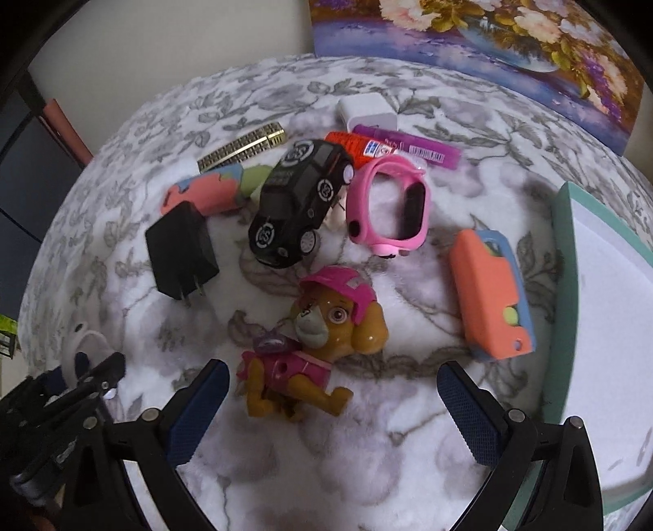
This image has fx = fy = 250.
Is pixel (x=417, y=370) nearer than 23 centimetres to the camera or not? Write 1 for yes and 0 for no.
1
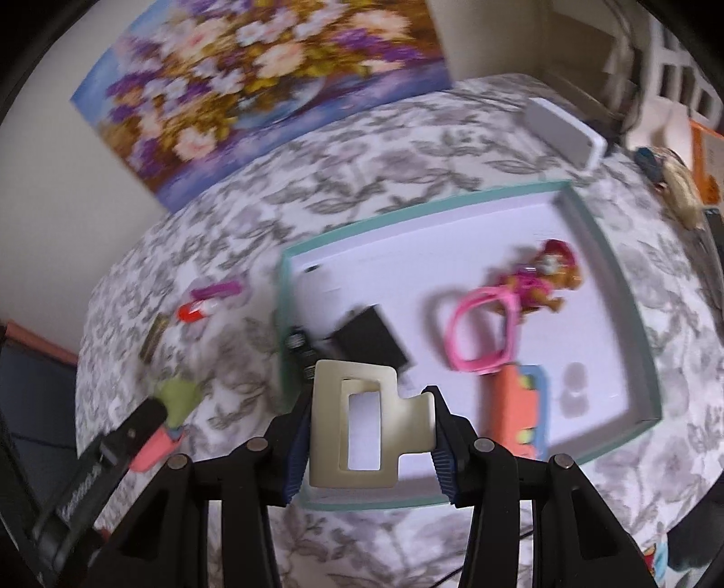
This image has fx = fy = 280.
Is pixel (x=486, y=291) nearer than 40 centimetres to the camera or not? Write 1 for yes and 0 for no.
1
